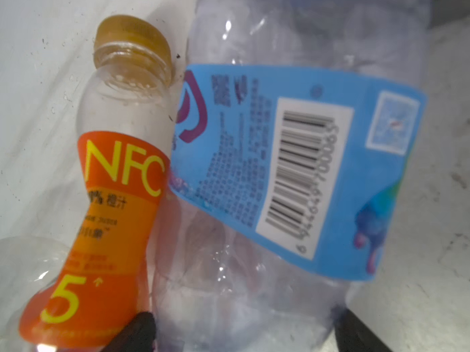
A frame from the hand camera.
Compute the lateral displacement of the bottle at column 77, row 313 from the center of the fingertips. Answer in centimeters. left 5.5
Would the jaws have to travel up or down in the wrist-cam image to be aimed directly at the bottle at column 77, row 313? up
i need the depth for the bottle at column 77, row 313
Answer in centimeters. 7.6
